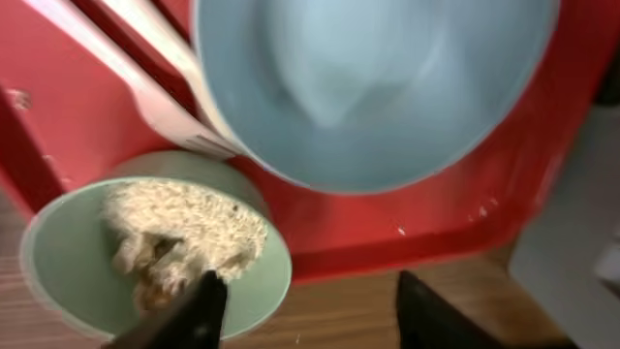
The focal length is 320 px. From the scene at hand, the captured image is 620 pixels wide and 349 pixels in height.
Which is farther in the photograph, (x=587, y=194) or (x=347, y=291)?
(x=347, y=291)

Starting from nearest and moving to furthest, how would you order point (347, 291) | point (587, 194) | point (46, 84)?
point (46, 84) → point (587, 194) → point (347, 291)

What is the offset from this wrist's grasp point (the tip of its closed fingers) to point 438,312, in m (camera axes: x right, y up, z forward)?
(0.028, 0.004, -0.028)

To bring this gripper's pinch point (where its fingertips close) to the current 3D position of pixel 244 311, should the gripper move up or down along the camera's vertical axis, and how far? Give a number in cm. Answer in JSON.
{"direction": "down", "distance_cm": 4.5}

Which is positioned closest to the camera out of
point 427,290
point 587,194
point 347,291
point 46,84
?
point 427,290

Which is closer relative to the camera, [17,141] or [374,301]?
[17,141]

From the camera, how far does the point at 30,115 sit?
0.147 meters

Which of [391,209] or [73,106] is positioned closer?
[73,106]

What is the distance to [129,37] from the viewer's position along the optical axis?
0.440ft

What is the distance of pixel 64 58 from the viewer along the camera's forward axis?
0.446 ft

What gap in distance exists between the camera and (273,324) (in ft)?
0.867

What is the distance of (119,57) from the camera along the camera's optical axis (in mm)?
135

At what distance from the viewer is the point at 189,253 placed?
0.174 metres

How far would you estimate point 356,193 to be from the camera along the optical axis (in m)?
0.133

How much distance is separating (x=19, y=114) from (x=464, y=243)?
26.5 centimetres

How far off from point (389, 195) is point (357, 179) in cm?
7.1

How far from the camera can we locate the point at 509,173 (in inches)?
7.92

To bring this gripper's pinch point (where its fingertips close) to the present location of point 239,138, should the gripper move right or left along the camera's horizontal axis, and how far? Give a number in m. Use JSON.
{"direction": "left", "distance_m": 0.025}

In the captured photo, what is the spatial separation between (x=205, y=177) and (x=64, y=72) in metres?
0.080

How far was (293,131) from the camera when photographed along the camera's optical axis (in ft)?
0.496

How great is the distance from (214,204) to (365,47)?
10.7 cm

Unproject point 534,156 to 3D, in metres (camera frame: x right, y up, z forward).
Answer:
(0.135, 0.011, 0.188)

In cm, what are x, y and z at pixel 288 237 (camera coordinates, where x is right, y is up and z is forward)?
(-1.5, -4.2, 21.0)

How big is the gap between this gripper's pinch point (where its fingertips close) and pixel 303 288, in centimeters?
15.8

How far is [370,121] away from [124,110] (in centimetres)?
12.0

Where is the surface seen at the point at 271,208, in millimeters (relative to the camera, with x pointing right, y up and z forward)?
(-24, -21, 195)

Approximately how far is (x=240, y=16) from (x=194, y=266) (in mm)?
130
